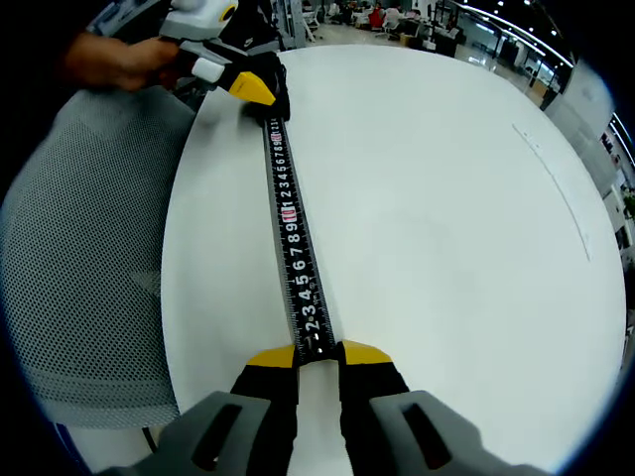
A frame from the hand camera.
Between the blade at [293, 239] and the spot at [478, 208], how far is it? Answer: ~176 millimeters
What's the camera's distance to the blade at [293, 239]? Answer: ~140 millimeters
Check whether the distance from the camera to the spot at [373, 352] is below 50 millimeters. Yes or no? Answer: No
What is the distance between the camera and the spot at [288, 318]? Answer: ~135 millimeters
The spot at [472, 153] nearer to the lens than the spot at [478, 208]? Yes or no? Answer: No
How far from the camera would you say the spot at [266, 214] is? Answer: ~168 millimeters
